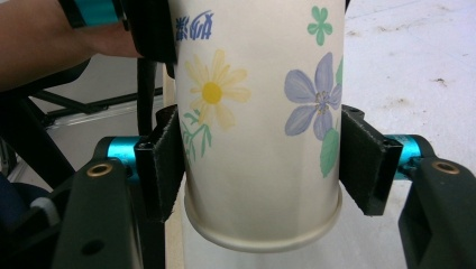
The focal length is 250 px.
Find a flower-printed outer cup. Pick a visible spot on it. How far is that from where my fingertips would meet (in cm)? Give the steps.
Where the fingertips would meet: pixel (257, 148), depth ≈ 11.2 cm
Flower-printed outer cup: pixel (258, 67), depth ≈ 7.1 cm
Ahead = object depth - fingertip depth = 7.1 - 11.2 = -4.1 cm
Right of the fingertips ≈ -0.3 cm
Down from the fingertips ≈ -2.6 cm
Straight-line distance = √(ahead² + right² + down²) = √((-4.1)² + (-0.3)² + (-2.6)²) = 4.9 cm
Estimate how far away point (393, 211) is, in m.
0.15
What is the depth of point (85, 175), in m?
0.07
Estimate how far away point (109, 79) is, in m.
1.68
